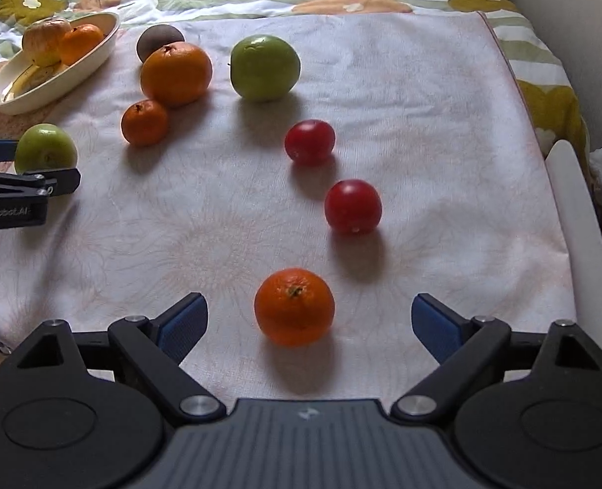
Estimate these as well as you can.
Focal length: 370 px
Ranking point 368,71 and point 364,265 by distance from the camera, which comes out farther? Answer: Point 368,71
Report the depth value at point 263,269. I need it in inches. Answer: Approximately 7.8 inches
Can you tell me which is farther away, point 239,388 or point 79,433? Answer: Point 239,388
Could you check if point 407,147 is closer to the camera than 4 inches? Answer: Nope
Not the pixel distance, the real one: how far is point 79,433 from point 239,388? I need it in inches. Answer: Approximately 4.9 inches
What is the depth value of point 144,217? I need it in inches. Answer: Approximately 8.8 inches
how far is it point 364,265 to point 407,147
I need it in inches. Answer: Approximately 3.8 inches
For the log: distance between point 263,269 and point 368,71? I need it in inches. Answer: Approximately 8.0 inches
